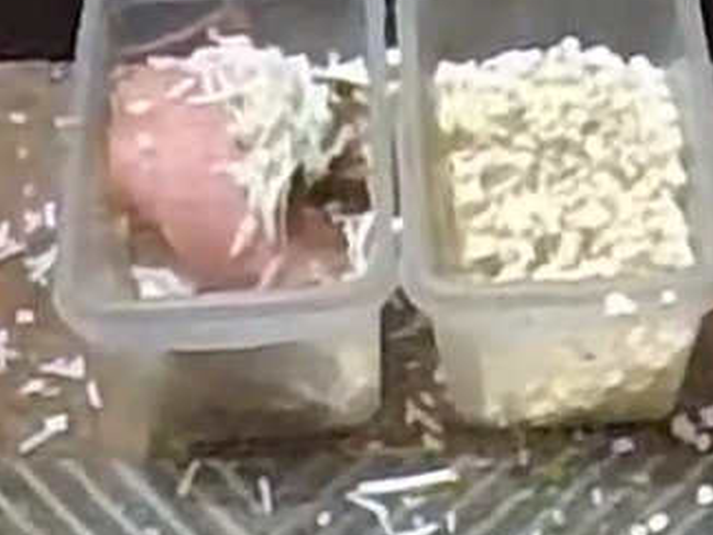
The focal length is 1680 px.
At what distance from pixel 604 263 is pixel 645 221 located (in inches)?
0.81

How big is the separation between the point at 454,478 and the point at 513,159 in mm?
114

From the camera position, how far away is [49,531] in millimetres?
576

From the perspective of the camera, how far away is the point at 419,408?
0.601m

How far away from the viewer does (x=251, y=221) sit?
1.801ft

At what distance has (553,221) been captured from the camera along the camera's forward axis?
0.589 m

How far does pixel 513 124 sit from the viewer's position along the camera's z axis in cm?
59.0

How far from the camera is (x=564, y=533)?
552 millimetres

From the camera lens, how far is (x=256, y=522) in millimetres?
569

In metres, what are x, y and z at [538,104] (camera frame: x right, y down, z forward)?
(0.064, -0.057, 0.589)

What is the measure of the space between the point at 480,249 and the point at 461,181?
25 mm

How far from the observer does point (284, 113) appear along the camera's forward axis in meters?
0.555

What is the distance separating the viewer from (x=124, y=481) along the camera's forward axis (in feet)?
1.923

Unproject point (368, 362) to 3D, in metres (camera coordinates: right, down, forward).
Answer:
(0.004, 0.033, 0.582)

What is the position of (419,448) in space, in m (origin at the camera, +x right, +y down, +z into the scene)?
(0.022, 0.064, 0.594)
